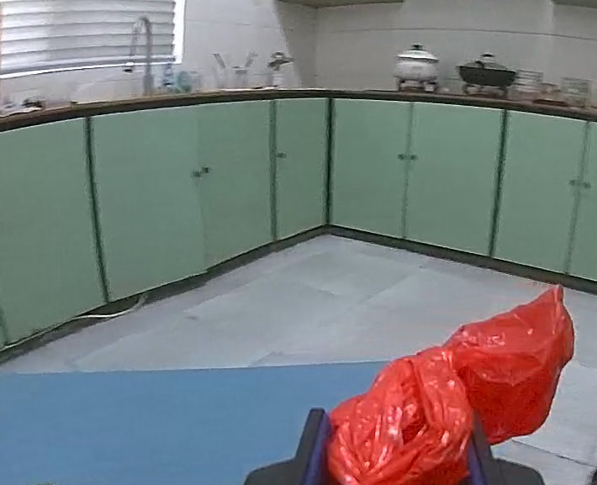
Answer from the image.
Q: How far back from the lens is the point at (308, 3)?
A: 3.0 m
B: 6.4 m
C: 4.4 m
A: A: 3.0 m
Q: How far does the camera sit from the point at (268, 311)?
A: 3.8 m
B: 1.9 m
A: B: 1.9 m
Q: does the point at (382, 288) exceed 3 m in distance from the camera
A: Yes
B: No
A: B: No
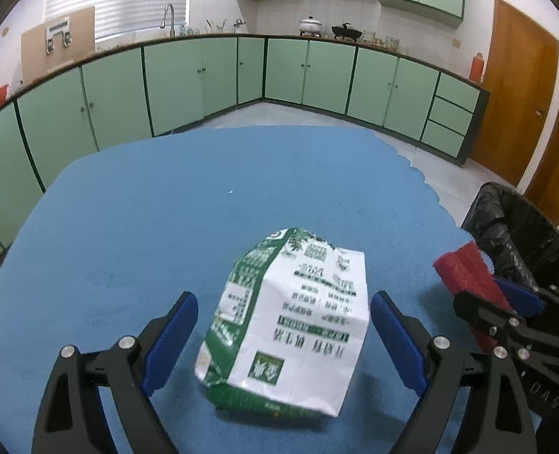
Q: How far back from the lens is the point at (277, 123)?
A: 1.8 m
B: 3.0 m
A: A: 1.8 m
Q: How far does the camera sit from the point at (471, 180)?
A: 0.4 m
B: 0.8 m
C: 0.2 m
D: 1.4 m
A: D: 1.4 m
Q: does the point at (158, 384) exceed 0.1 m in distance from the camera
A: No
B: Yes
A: A: No
